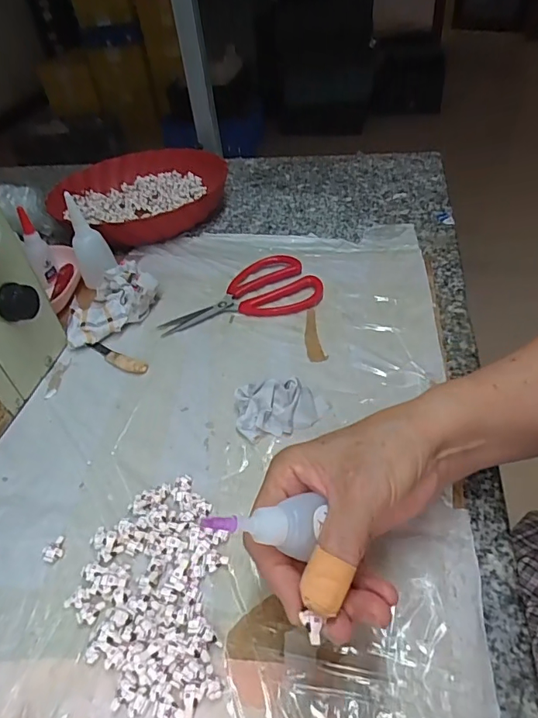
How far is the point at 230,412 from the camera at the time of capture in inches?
14.88

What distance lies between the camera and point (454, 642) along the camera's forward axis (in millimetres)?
251

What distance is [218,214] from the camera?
67.0cm

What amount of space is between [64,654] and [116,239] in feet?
1.53

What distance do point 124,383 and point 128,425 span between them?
0.05 m

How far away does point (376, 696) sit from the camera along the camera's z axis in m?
0.24

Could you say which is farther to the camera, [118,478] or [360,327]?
[360,327]

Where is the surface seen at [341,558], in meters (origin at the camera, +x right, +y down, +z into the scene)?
(0.032, 0.089, 0.210)

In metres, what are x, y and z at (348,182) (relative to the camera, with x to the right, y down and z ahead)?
(0.119, -0.265, 0.711)

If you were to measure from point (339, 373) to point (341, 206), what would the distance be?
0.34 meters

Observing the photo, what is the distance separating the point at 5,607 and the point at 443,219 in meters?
0.60

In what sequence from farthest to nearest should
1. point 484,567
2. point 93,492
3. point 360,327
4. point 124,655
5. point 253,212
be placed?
1. point 253,212
2. point 360,327
3. point 93,492
4. point 484,567
5. point 124,655

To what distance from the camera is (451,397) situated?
267 mm

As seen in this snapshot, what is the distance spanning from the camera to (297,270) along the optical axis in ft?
1.69

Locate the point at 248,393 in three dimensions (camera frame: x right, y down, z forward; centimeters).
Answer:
(-1.6, 2.7, 37.0)

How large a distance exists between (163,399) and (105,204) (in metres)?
0.44

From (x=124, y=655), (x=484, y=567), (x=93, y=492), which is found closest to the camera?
(x=124, y=655)

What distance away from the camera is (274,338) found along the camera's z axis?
1.458 ft

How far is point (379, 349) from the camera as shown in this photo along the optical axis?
419 mm

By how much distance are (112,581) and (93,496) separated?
7.5 cm

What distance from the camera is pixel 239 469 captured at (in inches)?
13.54

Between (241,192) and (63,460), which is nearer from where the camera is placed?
(63,460)

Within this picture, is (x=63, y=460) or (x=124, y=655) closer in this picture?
(x=124, y=655)
